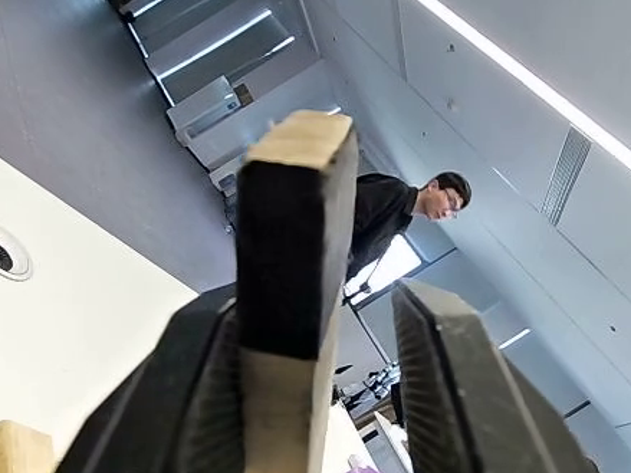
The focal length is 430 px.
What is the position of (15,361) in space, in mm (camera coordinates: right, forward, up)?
(-211, 313, -89)

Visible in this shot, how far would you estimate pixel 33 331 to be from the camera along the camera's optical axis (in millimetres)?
350

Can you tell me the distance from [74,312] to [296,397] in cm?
40.9

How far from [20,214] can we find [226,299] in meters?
0.436

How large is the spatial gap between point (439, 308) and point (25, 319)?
0.372m

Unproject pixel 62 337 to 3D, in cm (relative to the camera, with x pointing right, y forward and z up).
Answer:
(-21.4, 37.7, -8.6)

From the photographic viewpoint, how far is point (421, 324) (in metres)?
0.075

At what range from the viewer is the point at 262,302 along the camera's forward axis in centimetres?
6.4

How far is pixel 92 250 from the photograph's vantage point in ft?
1.695

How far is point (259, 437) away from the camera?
74mm

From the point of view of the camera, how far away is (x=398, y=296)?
8.7 cm

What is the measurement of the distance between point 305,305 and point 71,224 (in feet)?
1.718

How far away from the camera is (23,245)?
16.04 inches

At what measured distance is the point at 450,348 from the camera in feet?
0.222

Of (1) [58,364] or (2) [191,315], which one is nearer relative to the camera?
(2) [191,315]

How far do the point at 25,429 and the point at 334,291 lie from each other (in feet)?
0.905

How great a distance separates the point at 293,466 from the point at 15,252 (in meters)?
0.405

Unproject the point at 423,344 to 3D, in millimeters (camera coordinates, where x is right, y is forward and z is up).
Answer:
(19, 73, -19)

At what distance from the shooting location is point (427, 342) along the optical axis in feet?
0.235
